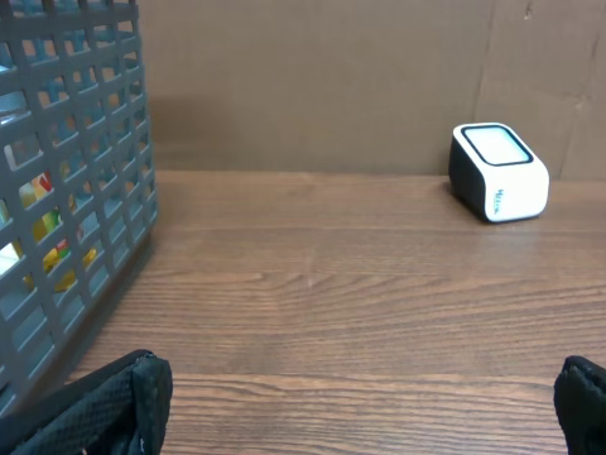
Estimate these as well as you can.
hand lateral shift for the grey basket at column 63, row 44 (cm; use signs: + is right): -17.3
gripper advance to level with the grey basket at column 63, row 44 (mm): 191
